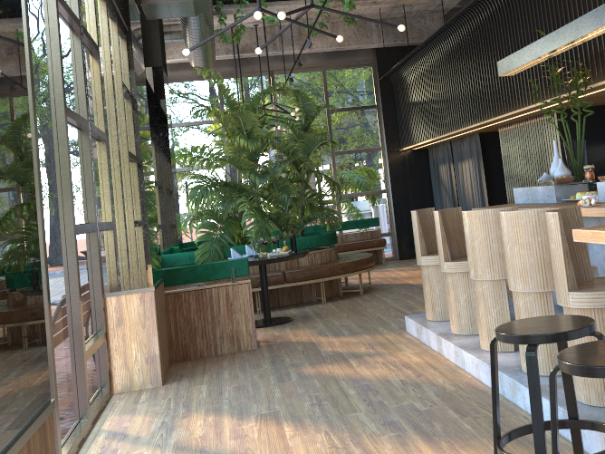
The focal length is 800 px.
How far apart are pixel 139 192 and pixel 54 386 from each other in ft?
7.49

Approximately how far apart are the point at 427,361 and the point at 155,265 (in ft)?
8.03

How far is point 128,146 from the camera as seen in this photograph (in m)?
6.72

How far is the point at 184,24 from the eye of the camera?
378 inches

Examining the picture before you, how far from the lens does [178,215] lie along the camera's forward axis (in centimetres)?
1138

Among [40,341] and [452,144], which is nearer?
[40,341]

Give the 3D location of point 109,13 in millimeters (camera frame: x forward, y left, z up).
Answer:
(6680, 1585, 1754)

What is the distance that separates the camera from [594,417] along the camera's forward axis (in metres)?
3.83

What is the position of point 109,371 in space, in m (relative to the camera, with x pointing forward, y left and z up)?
(6.73, 1.48, -1.10)

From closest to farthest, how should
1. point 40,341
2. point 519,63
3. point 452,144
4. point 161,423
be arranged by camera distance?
point 40,341
point 161,423
point 519,63
point 452,144

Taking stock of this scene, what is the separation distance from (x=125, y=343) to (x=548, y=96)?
4672 millimetres

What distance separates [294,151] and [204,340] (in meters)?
4.31

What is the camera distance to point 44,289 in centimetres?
473

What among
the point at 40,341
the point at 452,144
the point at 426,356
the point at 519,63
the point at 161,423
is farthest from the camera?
the point at 452,144

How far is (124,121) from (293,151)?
4995mm

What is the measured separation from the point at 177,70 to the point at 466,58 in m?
6.20

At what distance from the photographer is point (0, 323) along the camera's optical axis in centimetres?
232

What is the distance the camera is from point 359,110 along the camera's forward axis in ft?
49.9

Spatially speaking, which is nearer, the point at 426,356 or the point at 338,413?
the point at 338,413

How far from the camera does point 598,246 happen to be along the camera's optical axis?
6028 millimetres

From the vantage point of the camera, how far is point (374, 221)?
594 inches

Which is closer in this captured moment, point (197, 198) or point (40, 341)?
point (40, 341)

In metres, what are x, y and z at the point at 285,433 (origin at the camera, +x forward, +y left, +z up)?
(4.92, 0.08, -1.18)
